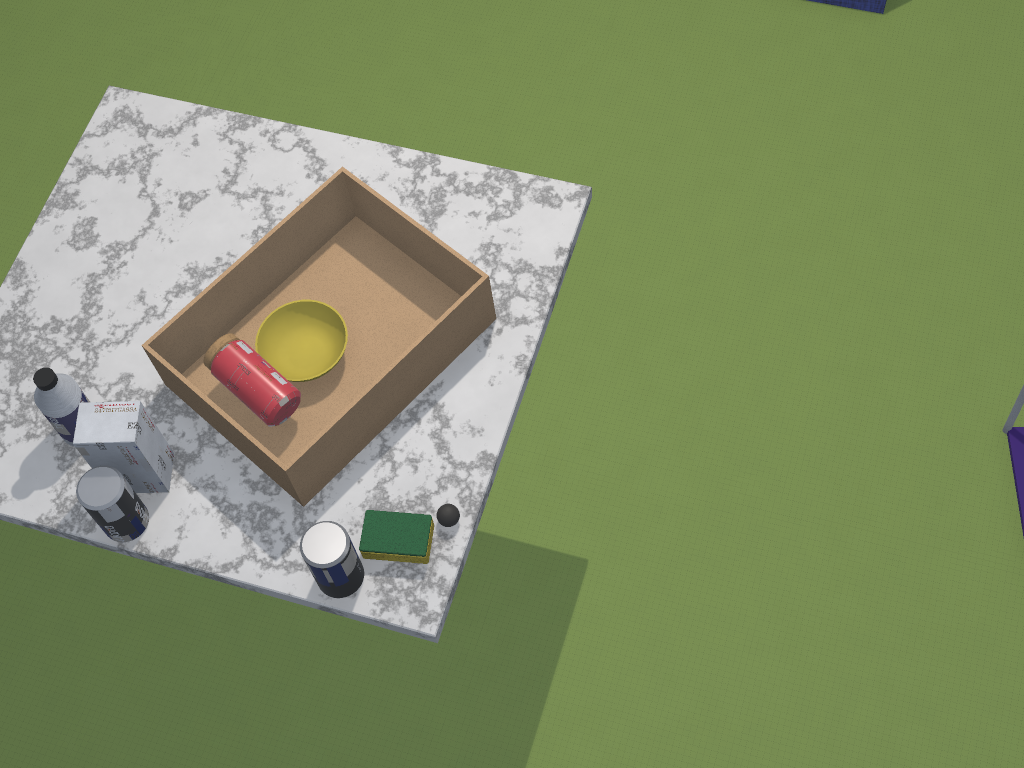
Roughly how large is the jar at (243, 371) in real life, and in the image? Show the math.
Real size ≈ 15.0 cm
Edges: (213, 343), (290, 414)
Size in the image = √((290 - 213)² + (414 - 343)²) = 105 px
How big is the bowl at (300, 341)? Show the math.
Real size ≈ 12.2 cm
Edges: (276, 368), (332, 307)
Size in the image = √((332 - 276)² + (368 - 307)²) = 83 px
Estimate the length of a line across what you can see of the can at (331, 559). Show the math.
Real size ≈ 6.3 cm
Edges: (310, 570), (354, 548)
Size in the image = √((354 - 310)² + (570 - 548)²) = 49 px
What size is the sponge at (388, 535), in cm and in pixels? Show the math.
Real size ≈ 9.5 cm
Edges: (362, 533), (431, 539)
Size in the image = √((431 - 362)² + (539 - 533)²) = 69 px
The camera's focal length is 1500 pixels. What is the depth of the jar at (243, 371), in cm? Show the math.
Depth = focal length × real size / size in the image = 1500 × 15.0 / 105 = 214.3 cm
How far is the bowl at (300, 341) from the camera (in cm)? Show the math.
Depth = focal length × real size / size in the image = 1500 × 12.2 / 83 = 220.5 cm
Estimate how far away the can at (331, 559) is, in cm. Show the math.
Depth = focal length × real size / size in the image = 1500 × 6.3 / 49 = 192.9 cm
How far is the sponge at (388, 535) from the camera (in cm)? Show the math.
Depth = focal length × real size / size in the image = 1500 × 9.5 / 69 = 206.5 cm
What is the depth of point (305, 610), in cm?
292.3
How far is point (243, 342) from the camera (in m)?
2.14
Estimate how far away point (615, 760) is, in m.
2.74
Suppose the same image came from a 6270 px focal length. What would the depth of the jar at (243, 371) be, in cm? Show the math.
Depth = focal length × real size / size in the image = 6270 × 15.0 / 105 = 895.7 cm
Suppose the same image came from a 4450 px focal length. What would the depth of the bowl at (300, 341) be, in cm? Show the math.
Depth = focal length × real size / size in the image = 4450 × 12.2 / 83 = 654.1 cm
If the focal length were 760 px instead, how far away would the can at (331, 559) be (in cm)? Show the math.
Depth = focal length × real size / size in the image = 760 × 6.3 / 49 = 97.7 cm
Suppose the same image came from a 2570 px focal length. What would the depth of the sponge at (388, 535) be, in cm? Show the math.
Depth = focal length × real size / size in the image = 2570 × 9.5 / 69 = 353.8 cm
